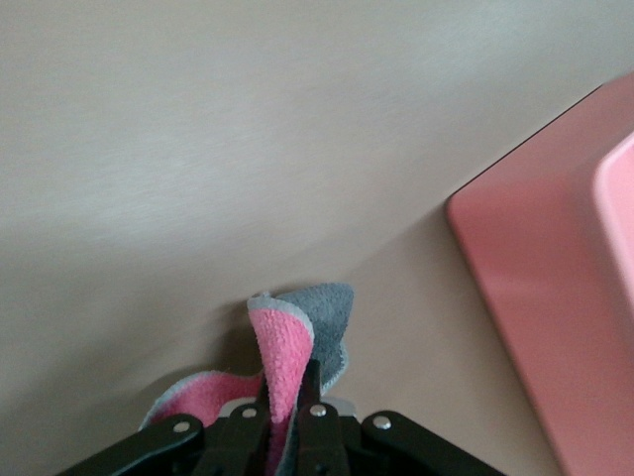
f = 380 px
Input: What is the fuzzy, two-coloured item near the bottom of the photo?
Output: It is a cloth.
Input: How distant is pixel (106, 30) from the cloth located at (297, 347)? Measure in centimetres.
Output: 16.5 cm
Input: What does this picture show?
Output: A black gripper holds a pink and grey cloth over a plain pale surface, with part of a pink plastic-looking object at the right.
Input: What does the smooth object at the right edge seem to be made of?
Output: Pink plastic
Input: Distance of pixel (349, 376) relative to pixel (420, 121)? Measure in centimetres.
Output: 16.5 cm
